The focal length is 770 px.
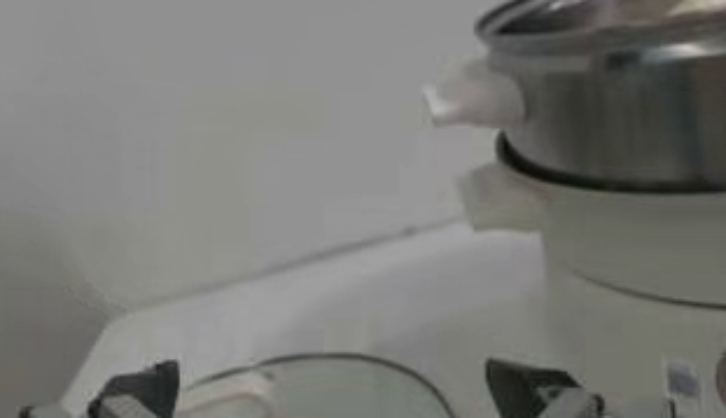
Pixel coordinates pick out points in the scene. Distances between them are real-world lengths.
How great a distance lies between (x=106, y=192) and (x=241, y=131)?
15.5 centimetres

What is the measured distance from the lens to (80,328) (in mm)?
809

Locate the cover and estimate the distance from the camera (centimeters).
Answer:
(311, 393), 55.1 centimeters

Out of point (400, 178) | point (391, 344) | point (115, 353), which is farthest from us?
point (400, 178)

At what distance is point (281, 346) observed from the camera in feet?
2.066

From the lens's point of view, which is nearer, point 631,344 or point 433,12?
point 631,344

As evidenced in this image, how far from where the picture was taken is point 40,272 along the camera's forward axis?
78.7 cm

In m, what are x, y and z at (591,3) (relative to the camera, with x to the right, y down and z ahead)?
(0.150, -0.136, 0.518)

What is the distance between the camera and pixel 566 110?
35.4 centimetres

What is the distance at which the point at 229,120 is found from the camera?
745 millimetres

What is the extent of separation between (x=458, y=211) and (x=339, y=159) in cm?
13.1

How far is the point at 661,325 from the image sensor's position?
0.367 m

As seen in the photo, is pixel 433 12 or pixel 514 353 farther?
pixel 433 12

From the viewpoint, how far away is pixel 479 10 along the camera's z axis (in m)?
0.722

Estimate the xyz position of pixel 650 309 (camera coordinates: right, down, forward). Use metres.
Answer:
(0.132, 0.046, 0.369)

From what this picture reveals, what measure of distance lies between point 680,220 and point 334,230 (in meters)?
0.479

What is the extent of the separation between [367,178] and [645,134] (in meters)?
0.458

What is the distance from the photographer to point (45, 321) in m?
0.805
